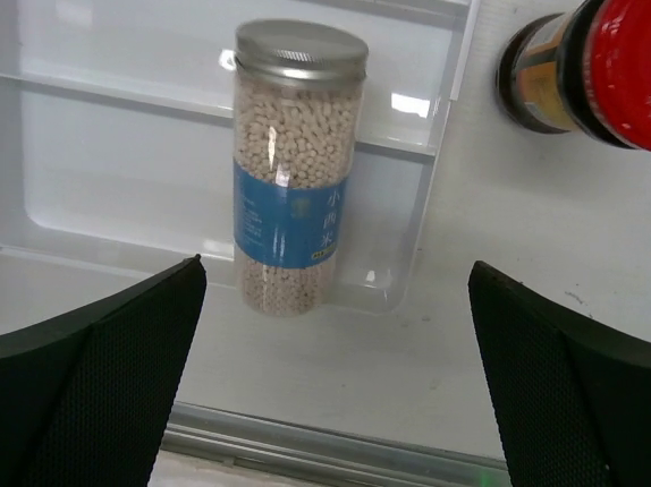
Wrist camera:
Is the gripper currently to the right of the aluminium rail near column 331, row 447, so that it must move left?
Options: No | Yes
Yes
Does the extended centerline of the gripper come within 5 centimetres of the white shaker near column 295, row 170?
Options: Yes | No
Yes
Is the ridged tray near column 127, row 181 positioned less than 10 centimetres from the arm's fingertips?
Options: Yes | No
No
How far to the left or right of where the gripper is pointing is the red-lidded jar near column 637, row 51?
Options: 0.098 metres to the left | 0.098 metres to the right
0.098 metres to the right
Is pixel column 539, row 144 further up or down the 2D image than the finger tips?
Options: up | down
up
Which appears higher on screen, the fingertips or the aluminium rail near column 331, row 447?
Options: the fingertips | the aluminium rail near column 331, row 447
the fingertips
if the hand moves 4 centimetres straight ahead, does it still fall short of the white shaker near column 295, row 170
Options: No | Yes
Yes
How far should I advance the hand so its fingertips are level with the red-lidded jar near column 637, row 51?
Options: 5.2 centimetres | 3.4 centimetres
5.2 centimetres
